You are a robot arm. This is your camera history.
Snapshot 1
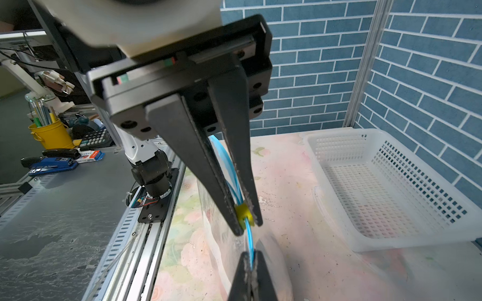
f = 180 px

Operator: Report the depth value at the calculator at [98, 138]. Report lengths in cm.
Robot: about 81.5 centimetres
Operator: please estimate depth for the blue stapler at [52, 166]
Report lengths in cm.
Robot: about 68.4 centimetres
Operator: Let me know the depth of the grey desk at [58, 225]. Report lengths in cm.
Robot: about 50.8 centimetres
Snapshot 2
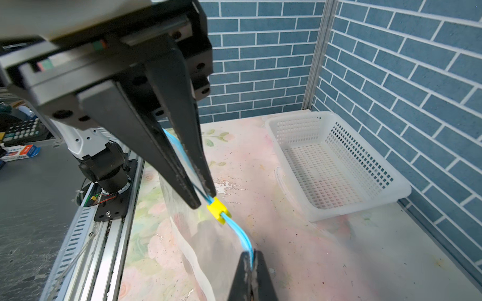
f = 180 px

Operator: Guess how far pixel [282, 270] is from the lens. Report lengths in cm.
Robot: about 36.9 centimetres
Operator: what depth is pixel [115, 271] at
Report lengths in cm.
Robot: about 37.7 centimetres
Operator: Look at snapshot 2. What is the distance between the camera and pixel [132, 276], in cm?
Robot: about 37.0 centimetres
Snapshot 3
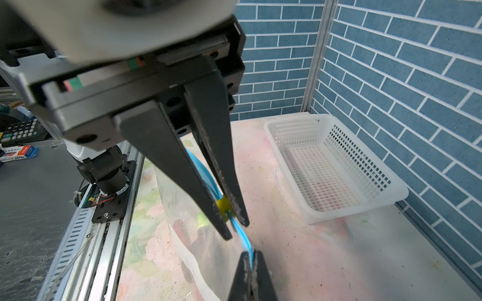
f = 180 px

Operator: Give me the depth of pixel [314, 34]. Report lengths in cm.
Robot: about 70.2 centimetres
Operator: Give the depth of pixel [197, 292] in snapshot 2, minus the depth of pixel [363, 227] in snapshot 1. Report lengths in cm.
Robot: -6.9 centimetres
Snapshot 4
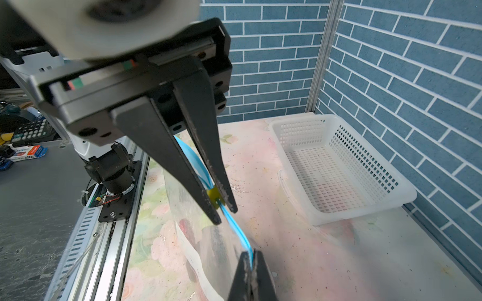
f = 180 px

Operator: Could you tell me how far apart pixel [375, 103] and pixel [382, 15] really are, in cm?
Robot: about 22.2 centimetres
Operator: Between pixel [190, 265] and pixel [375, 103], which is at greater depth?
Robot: pixel [375, 103]
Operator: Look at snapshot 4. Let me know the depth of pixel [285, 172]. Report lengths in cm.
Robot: about 56.0 centimetres
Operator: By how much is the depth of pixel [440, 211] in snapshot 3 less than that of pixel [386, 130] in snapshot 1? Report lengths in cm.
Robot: 22.0 centimetres
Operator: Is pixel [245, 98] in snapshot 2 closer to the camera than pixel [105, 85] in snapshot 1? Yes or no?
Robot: no
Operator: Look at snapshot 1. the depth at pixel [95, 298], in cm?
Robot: about 36.3 centimetres
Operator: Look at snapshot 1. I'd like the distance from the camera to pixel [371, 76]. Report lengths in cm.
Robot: about 67.6 centimetres
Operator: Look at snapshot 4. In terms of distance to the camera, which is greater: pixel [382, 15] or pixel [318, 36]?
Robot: pixel [318, 36]
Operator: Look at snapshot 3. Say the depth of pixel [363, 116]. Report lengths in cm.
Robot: about 58.5 centimetres
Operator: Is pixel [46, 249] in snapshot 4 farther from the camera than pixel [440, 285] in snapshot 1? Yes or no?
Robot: yes
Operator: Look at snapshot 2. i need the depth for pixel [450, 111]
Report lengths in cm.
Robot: about 37.0 centimetres
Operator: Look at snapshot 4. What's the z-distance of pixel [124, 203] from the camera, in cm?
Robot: about 48.7 centimetres
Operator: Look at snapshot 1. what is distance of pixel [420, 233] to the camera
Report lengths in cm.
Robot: about 38.8 centimetres
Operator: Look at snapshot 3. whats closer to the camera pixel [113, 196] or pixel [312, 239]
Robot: pixel [312, 239]
